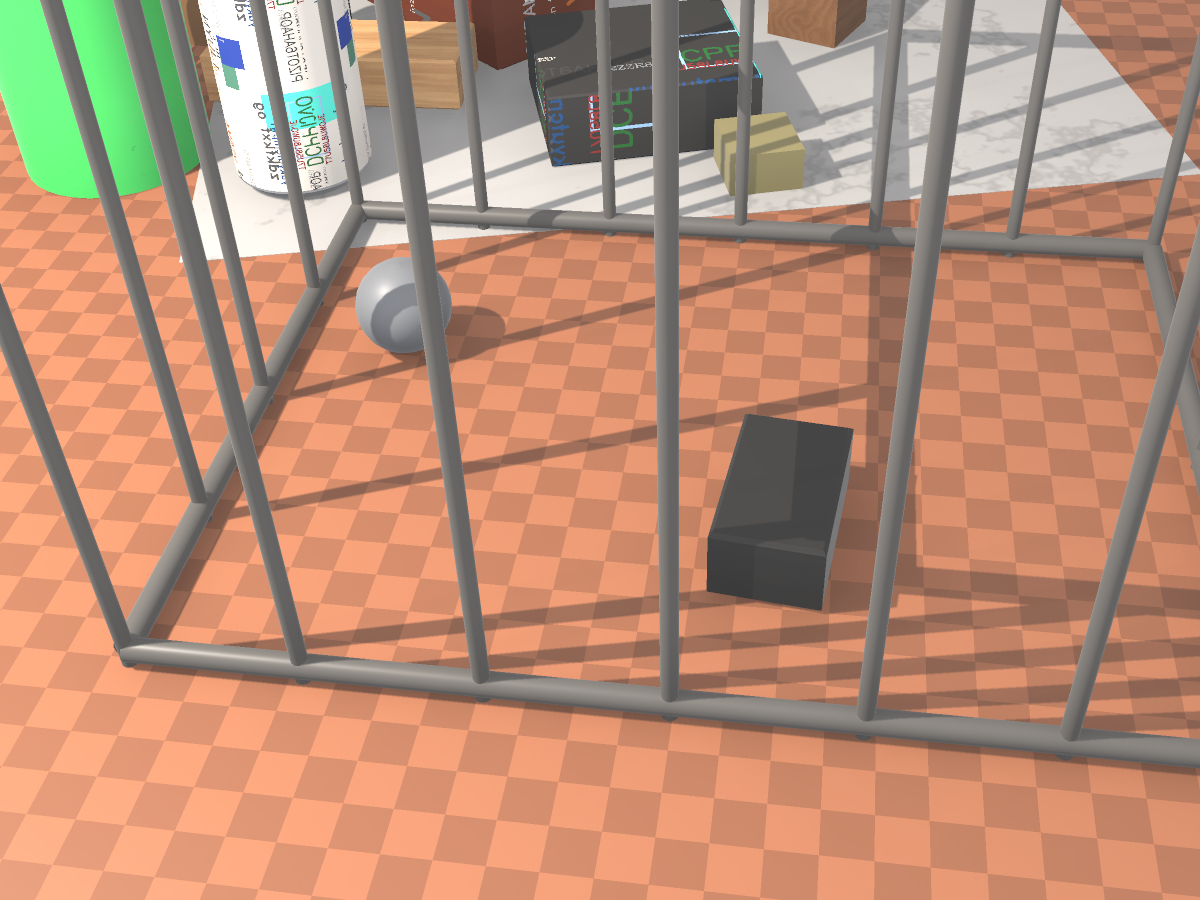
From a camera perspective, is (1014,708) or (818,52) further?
(818,52)

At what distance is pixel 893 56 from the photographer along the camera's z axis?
1.517 feet

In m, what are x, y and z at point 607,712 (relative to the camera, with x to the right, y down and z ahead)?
(0.002, 0.065, 0.357)

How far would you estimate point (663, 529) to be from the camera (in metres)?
0.312

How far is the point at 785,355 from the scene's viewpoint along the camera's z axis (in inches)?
18.34

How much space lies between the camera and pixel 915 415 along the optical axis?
0.282 metres

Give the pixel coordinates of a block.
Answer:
[780, 512]

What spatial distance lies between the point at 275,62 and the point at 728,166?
0.178m

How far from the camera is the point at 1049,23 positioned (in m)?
0.447

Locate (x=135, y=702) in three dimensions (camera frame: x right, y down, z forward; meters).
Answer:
(-0.118, 0.064, 0.365)

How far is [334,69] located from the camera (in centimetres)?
49.6

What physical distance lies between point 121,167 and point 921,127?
12.40 inches

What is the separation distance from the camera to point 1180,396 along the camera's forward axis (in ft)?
1.419

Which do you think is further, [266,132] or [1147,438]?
[266,132]

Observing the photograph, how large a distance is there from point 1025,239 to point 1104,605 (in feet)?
0.732

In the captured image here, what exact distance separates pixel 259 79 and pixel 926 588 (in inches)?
11.84

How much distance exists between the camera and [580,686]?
0.354m

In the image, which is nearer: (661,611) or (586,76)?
(661,611)
